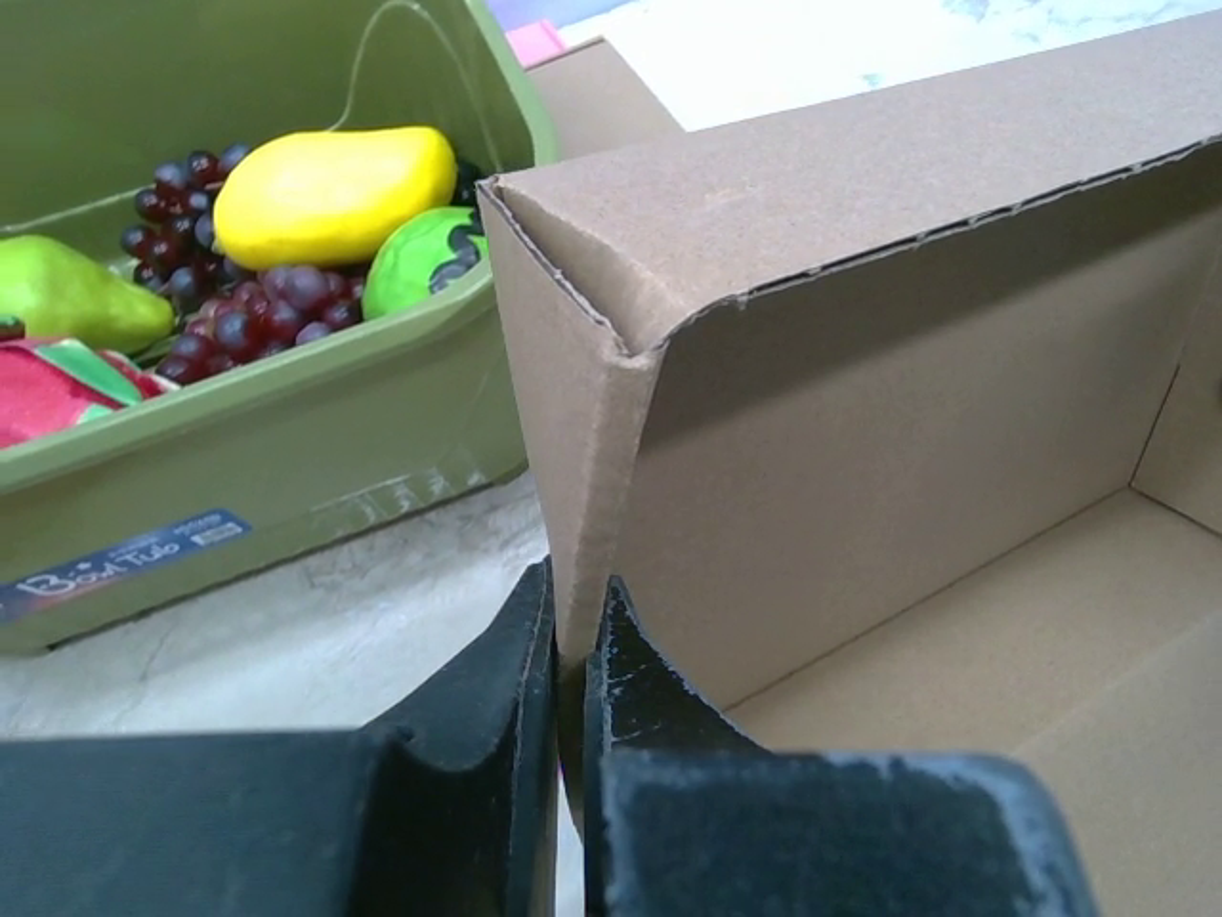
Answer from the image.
Which one is less deep in the scene, the box at pixel (867, 362) or the green ball at pixel (440, 243)? Return JSON.
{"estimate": "box"}
Judging by the image, how wide do you think the yellow mango at pixel (319, 199) is (mm)? Return JSON.
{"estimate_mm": 64}
The yellow mango at pixel (319, 199) to the green ball at pixel (440, 243), how far (mm)? Return JSON.
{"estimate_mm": 87}
Estimate how far from the lens the yellow mango at pixel (319, 199) is. (in mm) Return JSON.
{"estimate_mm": 339}
